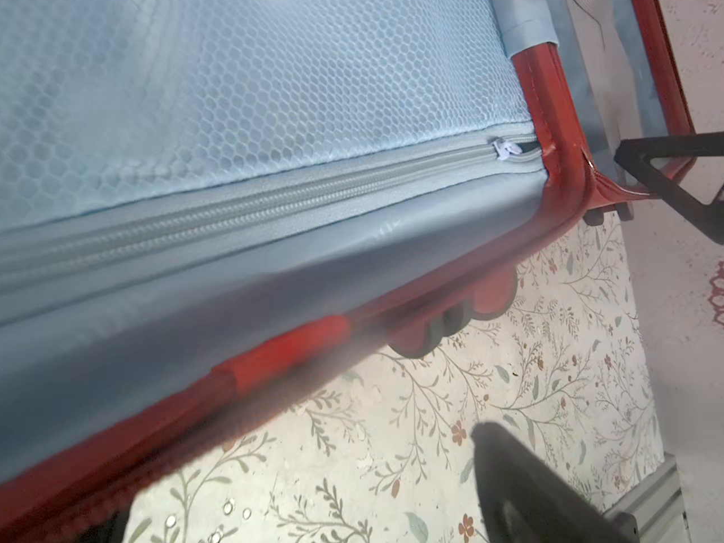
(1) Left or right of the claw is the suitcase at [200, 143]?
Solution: Left.
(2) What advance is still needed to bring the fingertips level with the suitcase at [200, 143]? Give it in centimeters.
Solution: 3.3 cm.
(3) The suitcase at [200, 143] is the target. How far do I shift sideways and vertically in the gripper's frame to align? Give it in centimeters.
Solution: 2.9 cm to the left, 6.3 cm up.
